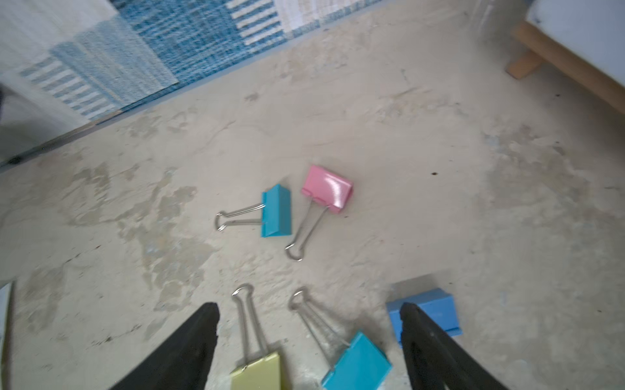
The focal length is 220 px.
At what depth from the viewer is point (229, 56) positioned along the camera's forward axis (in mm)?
387

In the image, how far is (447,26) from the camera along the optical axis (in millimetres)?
292

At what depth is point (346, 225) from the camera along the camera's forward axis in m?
0.237

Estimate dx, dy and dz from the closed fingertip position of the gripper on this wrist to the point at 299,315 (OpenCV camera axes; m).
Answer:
(-0.010, 0.063, 0.123)

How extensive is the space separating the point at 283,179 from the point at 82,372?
0.311 m

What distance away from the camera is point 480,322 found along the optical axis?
7.22 inches

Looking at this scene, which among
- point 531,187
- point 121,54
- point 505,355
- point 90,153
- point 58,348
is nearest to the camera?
point 505,355

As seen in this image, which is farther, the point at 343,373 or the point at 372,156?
the point at 372,156

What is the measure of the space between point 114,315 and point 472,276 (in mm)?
396

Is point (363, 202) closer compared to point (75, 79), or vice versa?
point (363, 202)

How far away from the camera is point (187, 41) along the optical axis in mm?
355

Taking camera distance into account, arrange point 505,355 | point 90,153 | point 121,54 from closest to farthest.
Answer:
point 505,355, point 121,54, point 90,153

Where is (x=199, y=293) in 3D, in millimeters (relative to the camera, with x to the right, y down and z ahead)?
(-125, 106, 250)

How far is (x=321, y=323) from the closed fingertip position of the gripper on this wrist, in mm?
134

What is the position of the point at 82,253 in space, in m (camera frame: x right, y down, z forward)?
(-0.321, 0.080, 0.310)

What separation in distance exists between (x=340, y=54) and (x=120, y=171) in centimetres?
38.1

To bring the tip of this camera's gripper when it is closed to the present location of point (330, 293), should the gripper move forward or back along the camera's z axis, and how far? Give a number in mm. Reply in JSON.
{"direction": "forward", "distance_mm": 122}

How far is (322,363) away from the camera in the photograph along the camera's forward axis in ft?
0.656

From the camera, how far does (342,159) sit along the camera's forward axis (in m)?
0.263

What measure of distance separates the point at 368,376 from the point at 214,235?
20.9cm

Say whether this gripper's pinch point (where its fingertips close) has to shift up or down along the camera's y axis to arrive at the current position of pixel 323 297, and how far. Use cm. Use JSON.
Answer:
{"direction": "down", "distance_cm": 4.6}

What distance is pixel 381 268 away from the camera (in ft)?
0.704

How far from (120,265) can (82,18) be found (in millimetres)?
322

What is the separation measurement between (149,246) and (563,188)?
45.5 centimetres

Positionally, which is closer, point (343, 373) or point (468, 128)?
point (343, 373)

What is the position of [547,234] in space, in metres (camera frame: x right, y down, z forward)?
(0.209, 0.034, 0.192)

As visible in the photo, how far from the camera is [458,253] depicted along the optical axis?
20.4cm
